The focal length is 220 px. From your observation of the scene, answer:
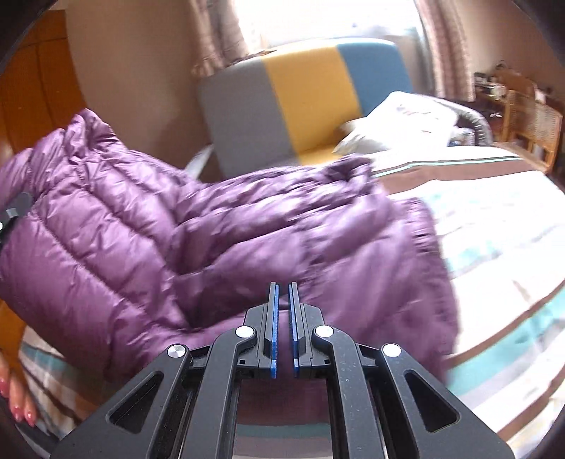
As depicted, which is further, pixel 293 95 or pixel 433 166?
pixel 293 95

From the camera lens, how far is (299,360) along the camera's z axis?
0.220ft

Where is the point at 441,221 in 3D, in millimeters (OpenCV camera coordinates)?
(179, -16, 195)

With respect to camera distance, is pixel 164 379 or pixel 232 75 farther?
pixel 232 75

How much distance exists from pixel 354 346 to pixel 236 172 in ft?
3.414

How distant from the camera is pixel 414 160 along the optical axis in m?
0.294

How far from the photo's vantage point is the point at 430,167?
26.9 centimetres

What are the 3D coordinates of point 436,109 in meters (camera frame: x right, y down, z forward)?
(0.586, -0.483, 0.561)

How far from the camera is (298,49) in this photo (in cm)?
75.0

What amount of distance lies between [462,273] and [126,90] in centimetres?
174.7

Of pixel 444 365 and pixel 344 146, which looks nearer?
pixel 444 365

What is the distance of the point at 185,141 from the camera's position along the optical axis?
1206mm

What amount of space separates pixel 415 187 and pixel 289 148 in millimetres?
809

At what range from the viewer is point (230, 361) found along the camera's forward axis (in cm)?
6.1

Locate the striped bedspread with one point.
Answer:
(494, 247)

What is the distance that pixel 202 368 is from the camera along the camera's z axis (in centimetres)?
6.2

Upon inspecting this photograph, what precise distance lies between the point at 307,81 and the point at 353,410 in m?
1.092

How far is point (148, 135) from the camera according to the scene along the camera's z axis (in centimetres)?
116.1
